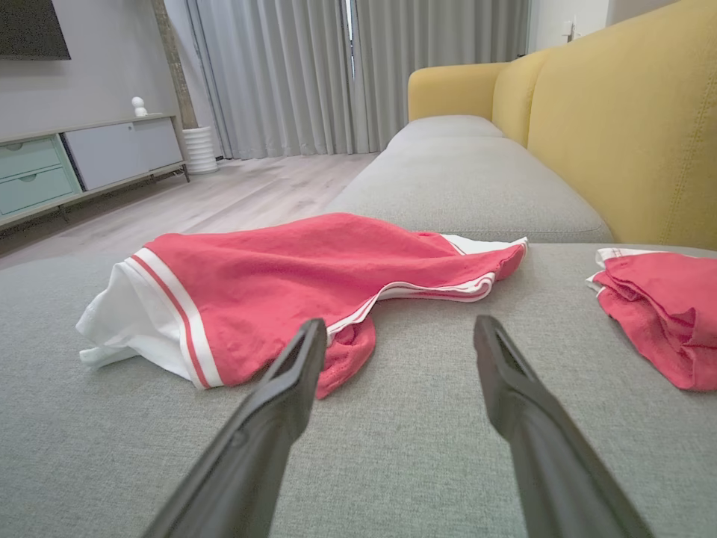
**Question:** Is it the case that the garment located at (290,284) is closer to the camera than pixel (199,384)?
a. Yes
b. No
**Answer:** b.

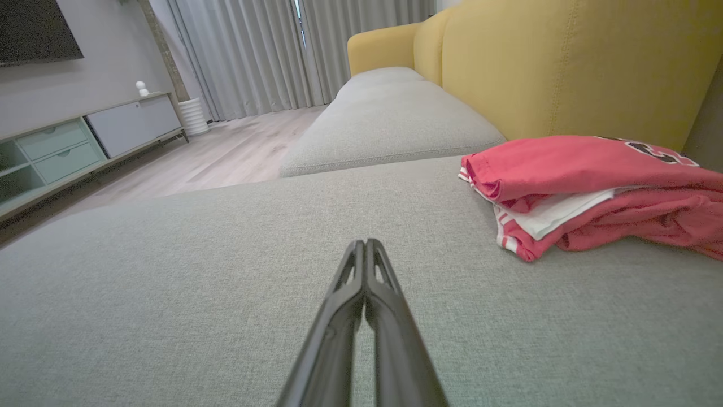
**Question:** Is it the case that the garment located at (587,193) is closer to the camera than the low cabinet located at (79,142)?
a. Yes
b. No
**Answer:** a.

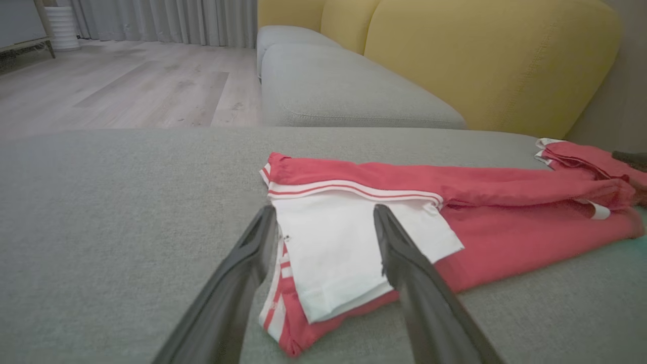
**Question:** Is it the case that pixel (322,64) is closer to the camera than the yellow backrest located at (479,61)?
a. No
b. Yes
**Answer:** a.

